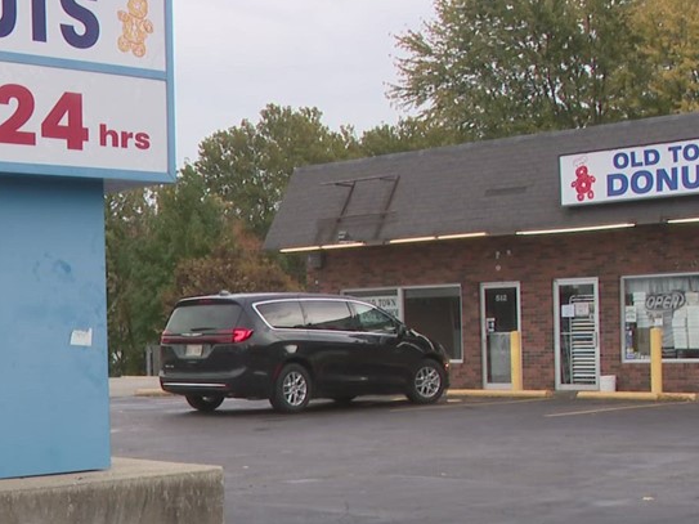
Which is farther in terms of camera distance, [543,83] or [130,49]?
[543,83]

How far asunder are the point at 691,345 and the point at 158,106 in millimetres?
19886

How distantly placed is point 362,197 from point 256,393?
30.1 feet

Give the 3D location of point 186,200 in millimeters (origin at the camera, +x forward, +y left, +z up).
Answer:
(67071, 7593, 2878)

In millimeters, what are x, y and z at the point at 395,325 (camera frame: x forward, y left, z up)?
(22890, -716, -988)

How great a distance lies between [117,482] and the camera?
6277mm

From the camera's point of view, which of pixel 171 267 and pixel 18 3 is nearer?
pixel 18 3

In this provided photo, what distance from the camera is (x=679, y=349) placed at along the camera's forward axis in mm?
25463

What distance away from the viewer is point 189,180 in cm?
6908

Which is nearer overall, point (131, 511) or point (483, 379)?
point (131, 511)

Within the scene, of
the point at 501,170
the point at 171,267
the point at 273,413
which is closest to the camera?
the point at 273,413

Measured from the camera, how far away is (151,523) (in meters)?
6.36

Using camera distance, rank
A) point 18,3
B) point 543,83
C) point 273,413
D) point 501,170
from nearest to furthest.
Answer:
point 18,3 → point 273,413 → point 501,170 → point 543,83

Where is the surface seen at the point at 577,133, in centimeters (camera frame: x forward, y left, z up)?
(2702, -413, 235)

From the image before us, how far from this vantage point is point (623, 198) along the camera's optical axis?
25009 mm

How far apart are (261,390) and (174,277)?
134 ft

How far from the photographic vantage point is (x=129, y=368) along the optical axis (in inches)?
2759

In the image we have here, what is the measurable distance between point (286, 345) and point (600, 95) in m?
36.8

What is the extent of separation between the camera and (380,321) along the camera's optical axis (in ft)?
74.8

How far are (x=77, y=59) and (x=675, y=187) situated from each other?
62.6 feet

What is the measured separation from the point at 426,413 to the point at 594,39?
3828 cm

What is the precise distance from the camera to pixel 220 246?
60021 millimetres

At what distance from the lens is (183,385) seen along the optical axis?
858 inches
